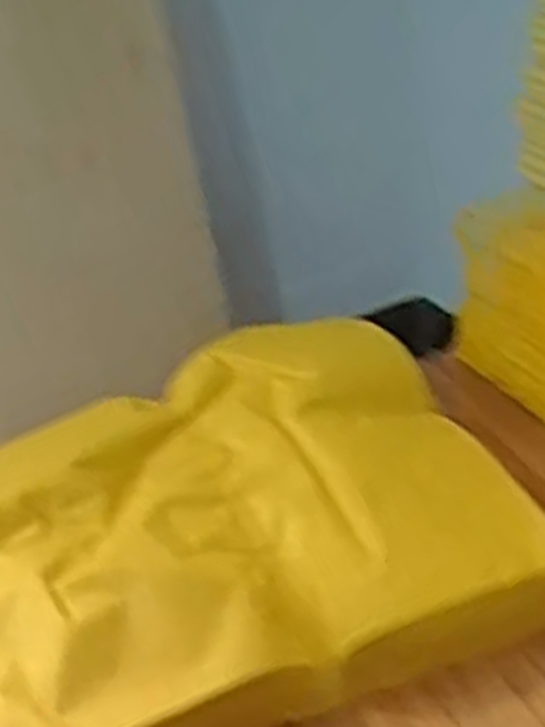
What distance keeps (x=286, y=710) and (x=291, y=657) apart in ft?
0.082

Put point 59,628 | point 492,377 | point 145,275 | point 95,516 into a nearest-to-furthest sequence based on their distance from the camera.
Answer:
point 59,628
point 95,516
point 492,377
point 145,275

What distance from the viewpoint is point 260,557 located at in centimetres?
51.2

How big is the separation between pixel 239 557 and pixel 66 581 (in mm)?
84

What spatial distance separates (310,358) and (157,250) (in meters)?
0.460

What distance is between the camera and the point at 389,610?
0.482m

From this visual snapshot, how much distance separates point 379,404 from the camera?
593 mm

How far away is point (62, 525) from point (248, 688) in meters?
0.144

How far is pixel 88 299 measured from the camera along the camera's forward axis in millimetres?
1068

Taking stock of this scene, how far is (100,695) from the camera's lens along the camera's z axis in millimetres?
459

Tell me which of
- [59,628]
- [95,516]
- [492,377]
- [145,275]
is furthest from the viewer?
[145,275]

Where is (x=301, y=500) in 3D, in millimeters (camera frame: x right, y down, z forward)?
(15, 71, 541)

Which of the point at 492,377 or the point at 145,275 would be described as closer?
the point at 492,377

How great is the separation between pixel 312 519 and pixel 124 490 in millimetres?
105

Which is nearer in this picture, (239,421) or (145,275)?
(239,421)

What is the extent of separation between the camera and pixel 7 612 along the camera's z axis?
0.499m

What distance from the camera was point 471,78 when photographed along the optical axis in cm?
110.7

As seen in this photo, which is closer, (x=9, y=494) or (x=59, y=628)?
(x=59, y=628)

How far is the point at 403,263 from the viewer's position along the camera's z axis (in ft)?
4.181

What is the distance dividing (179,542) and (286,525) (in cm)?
5.4

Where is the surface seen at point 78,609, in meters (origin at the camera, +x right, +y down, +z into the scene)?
(-0.091, 0.116, 0.492)

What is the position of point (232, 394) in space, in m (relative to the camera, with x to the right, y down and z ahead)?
(-0.023, 0.018, 0.618)

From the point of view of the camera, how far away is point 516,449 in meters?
0.665
